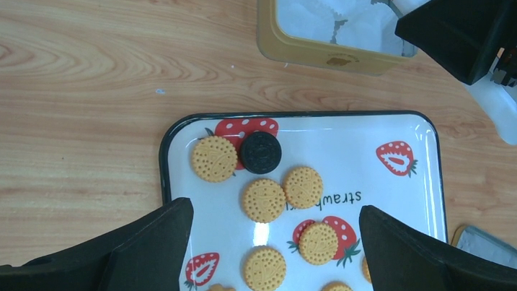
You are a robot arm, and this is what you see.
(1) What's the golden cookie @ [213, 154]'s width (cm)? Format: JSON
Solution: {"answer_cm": 5}
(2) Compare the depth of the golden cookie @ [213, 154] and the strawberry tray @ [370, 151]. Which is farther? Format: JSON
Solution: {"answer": "strawberry tray"}
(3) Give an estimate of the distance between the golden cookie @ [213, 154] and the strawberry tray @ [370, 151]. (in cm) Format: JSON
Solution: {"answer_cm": 20}
